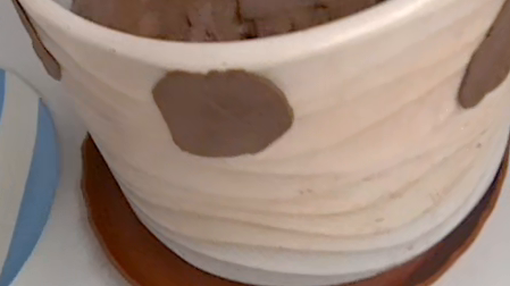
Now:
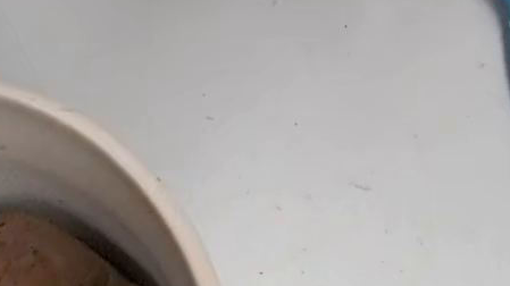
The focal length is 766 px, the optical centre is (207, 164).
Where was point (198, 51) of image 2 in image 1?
hidden
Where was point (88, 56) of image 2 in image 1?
hidden
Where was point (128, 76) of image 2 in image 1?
hidden
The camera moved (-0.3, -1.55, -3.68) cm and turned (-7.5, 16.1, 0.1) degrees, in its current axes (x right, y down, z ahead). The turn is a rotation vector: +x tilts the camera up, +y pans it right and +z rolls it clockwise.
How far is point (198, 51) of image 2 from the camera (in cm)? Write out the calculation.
In image 1: hidden, so can't triangulate
Depth ~ 45.0 cm
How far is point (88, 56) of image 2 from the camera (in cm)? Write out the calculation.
In image 1: hidden, so can't triangulate
Depth ~ 44.7 cm
